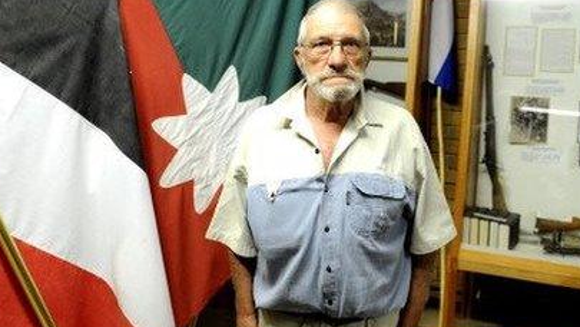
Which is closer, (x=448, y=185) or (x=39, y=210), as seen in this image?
(x=39, y=210)

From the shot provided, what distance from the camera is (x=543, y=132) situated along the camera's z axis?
2634 mm

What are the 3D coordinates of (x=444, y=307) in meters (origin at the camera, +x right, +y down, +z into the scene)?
(0.70, 0.65, 2.69)

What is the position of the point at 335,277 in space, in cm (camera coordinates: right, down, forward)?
(13, 31, 165)

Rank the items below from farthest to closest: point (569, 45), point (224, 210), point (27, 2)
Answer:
point (569, 45)
point (224, 210)
point (27, 2)

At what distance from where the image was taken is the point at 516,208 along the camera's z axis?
270cm

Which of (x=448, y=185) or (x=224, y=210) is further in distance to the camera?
(x=448, y=185)

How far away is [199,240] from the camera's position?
200 cm

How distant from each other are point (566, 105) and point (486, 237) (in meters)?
0.69

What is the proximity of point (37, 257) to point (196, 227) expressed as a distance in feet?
1.92

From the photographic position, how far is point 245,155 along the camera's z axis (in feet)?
6.02

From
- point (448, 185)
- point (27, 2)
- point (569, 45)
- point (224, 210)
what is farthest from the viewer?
point (448, 185)

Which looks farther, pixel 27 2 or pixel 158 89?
pixel 158 89

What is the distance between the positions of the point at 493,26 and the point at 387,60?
0.58 meters

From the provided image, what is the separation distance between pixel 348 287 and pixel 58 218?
0.79m

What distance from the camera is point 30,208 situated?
148cm

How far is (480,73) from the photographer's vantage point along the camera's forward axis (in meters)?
2.69

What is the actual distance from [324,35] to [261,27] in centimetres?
47

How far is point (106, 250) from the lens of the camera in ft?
5.40

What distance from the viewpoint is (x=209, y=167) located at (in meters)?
2.03

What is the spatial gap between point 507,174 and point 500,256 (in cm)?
39

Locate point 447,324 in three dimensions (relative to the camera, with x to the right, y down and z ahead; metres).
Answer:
(0.73, 0.74, 2.75)

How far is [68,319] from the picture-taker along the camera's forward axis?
1.57m
